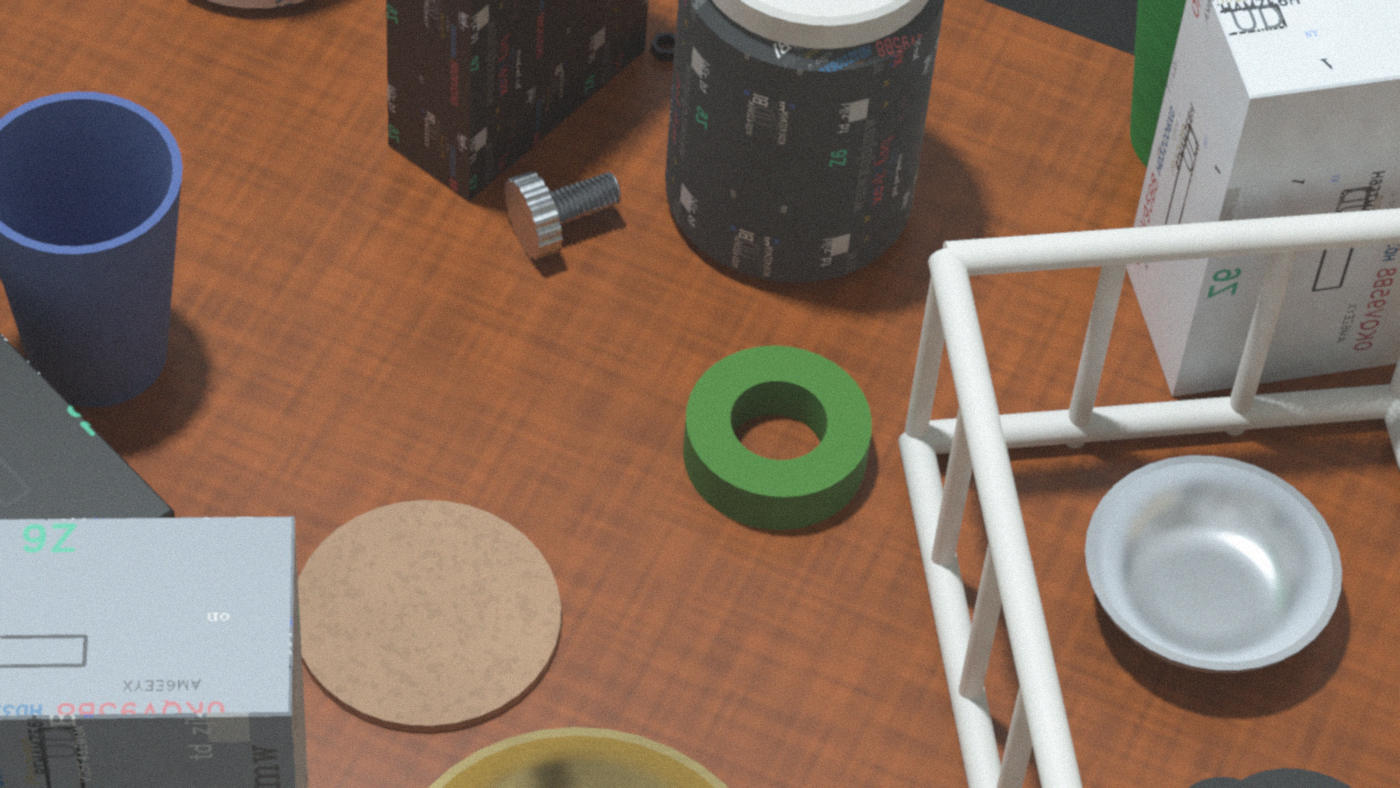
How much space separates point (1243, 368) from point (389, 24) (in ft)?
1.006

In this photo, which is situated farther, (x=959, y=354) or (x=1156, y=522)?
(x=1156, y=522)

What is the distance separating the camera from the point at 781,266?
51.33 inches

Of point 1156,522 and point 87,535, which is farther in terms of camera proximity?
point 1156,522

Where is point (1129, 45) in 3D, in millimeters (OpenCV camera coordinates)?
(265, -215, 2374)

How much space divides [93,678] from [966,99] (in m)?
0.484

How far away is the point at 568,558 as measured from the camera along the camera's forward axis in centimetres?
124.6

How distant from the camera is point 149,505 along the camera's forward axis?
45.68 inches

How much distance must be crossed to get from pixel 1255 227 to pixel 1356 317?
0.314ft

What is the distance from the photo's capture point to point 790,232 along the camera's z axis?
4.228ft

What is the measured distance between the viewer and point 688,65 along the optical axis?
1.259m

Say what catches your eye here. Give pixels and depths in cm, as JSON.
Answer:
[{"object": "bowl", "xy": [1213, 564], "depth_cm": 125.4}, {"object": "nut", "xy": [660, 41], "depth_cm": 137.7}]

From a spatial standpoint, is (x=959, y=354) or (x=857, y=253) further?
(x=857, y=253)

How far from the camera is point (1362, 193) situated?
4.023 ft

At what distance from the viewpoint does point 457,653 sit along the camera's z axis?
1.218m

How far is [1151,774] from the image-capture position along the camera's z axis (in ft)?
3.970

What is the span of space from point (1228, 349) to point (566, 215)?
0.748 ft

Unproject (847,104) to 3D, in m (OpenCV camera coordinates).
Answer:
(0.047, -0.093, 1.238)
